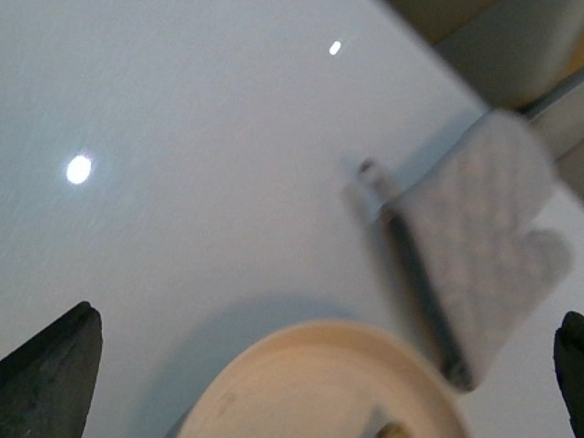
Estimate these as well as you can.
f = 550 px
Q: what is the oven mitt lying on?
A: the pale, glossy tabletop
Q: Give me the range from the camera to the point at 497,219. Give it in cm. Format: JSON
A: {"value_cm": 46.6}
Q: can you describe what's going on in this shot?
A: it's a tilted view of a shiny, pale tabletop with a quilted grey oven mitt lying on it and part of a round, peach-coloured dish at the bottom. dark gripper fingers poke in at the left and right edges, and two bright spots of light reflect off the surface.
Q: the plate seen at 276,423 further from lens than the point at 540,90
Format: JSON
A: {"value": false}
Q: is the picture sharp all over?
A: no, it's quite blurry, especially toward the right side.
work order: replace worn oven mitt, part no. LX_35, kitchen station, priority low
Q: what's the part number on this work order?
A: the part number is LX_35.
